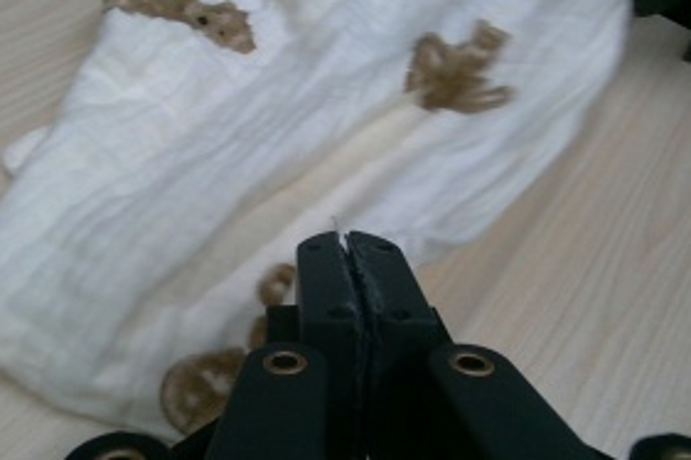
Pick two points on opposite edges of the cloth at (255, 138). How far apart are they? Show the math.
Physical size ≈ 17.7 cm
Edges: (94, 47), (449, 249)
Apparent size = √((449 − 94)² + (249 − 47)²) = 408 px
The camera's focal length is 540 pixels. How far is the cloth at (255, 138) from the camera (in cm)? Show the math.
Distance = focal length × physical size / apparent size = 540 × 17.7 / 408 = 23.4 cm
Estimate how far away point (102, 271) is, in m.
0.179
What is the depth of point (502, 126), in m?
0.251
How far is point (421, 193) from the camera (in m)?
0.221
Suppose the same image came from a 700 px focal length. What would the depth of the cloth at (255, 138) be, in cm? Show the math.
Distance = focal length × physical size / apparent size = 700 × 17.7 / 408 = 30.4 cm
